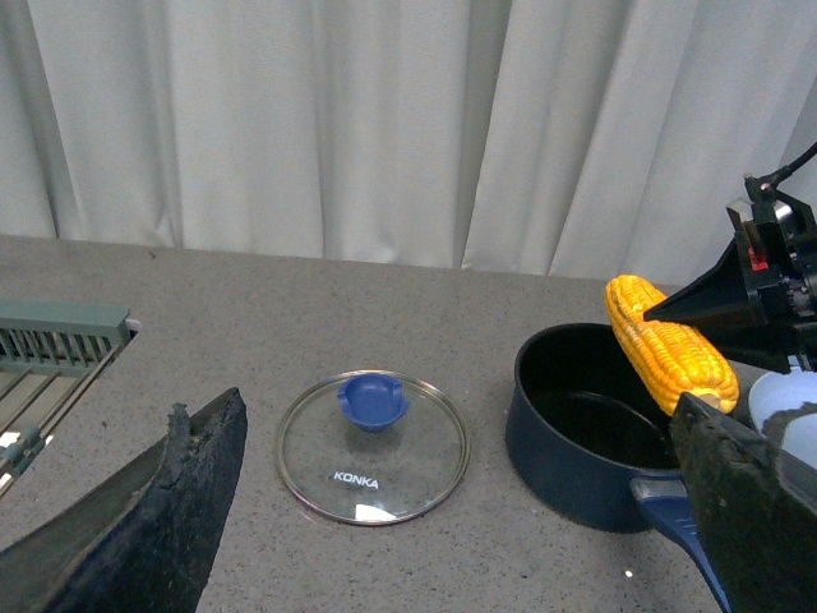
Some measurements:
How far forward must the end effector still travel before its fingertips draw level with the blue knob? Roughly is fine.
10 inches
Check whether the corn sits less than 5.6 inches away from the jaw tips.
No
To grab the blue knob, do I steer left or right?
Left
